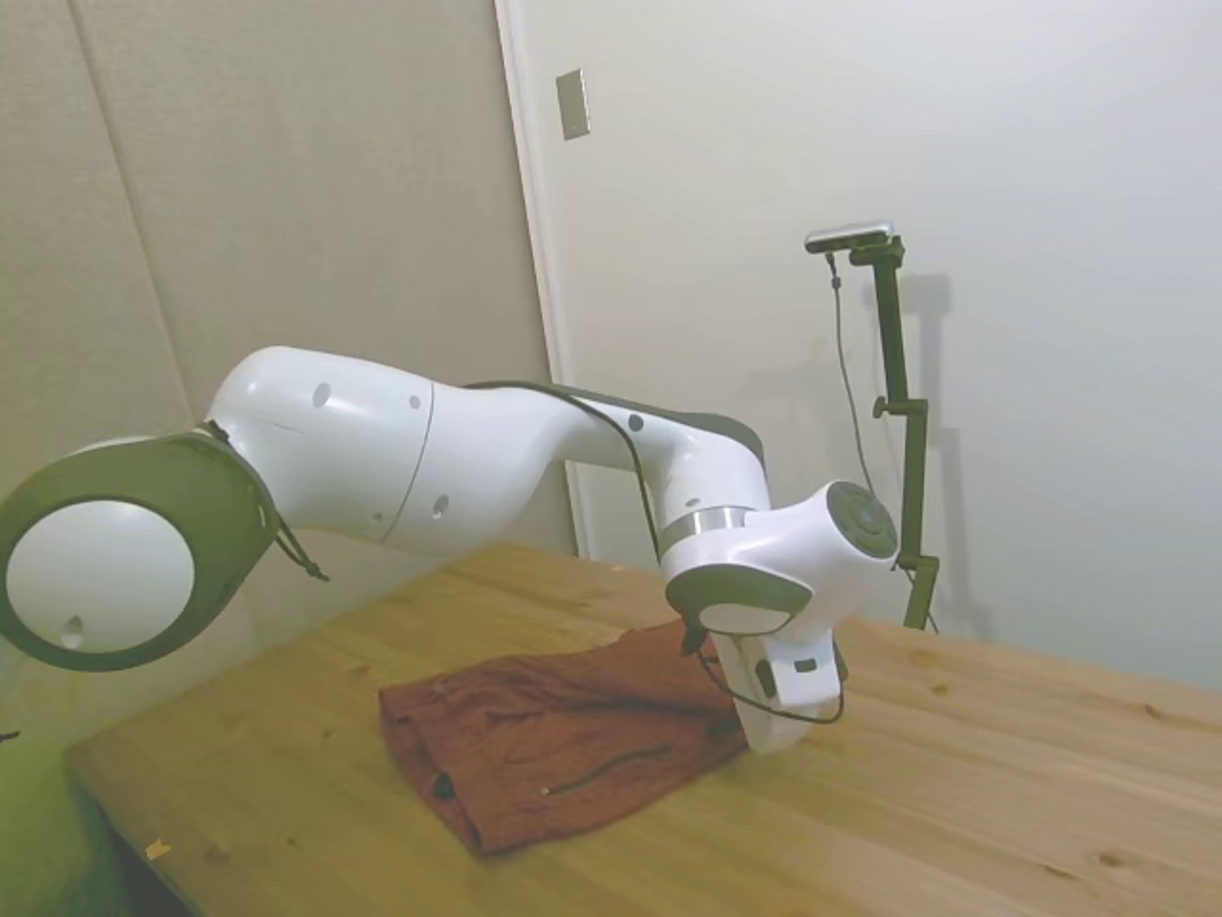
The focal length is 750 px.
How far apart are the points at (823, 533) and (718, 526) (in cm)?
7.5
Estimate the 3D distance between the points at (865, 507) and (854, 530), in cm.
2.9
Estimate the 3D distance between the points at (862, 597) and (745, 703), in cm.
18.2
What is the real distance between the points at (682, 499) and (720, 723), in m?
0.296
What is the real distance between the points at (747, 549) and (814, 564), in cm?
5.1
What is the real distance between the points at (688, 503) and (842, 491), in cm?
11.5
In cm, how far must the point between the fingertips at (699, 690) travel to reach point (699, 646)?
4.7
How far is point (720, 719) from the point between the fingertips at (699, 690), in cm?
6.6
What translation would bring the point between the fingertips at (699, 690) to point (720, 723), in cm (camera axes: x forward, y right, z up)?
-6.4, 1.4, -1.3
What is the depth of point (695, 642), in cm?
80.9
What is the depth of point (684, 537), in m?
0.560
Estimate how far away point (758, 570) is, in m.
0.539
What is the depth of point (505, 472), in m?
0.440
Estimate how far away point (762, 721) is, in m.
0.666
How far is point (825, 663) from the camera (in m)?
0.641
